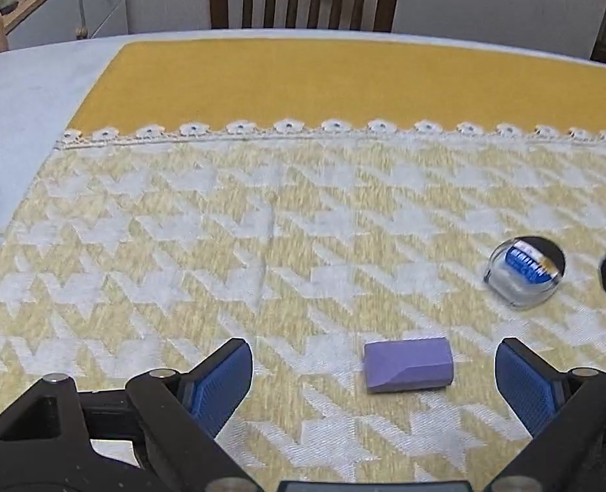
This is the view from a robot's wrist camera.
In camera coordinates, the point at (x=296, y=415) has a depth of 0.199 m.
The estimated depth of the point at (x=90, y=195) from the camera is 0.295 m.
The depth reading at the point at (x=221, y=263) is 0.258 m.
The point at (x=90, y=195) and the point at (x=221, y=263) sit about 0.110 m from each other.
